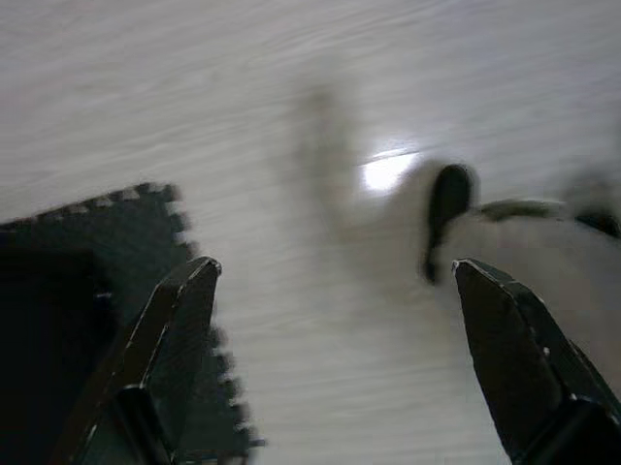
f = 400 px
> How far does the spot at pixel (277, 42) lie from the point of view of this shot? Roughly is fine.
22 inches
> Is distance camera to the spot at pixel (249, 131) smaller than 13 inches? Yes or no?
no
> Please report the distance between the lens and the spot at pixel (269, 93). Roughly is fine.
23 inches
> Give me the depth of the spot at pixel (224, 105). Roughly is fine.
23 inches
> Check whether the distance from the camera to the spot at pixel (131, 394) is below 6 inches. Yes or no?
yes
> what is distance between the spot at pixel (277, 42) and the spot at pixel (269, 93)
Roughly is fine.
3 inches
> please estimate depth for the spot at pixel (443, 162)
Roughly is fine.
22 inches
